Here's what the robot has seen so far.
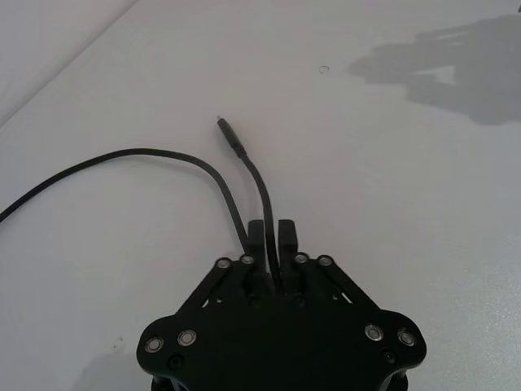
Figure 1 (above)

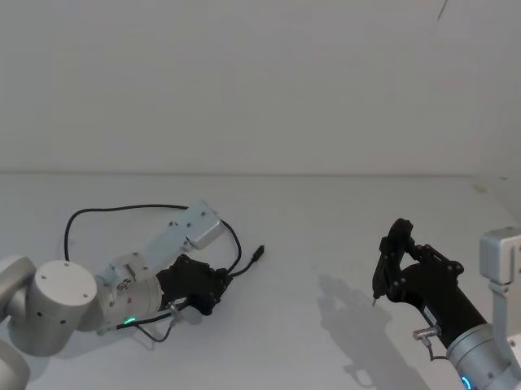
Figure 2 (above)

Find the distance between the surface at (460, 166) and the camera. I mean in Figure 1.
214 mm
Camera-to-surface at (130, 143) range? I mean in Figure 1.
279 mm
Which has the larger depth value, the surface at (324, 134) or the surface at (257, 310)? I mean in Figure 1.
The surface at (324, 134)
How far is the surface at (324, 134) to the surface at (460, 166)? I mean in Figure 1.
95 mm
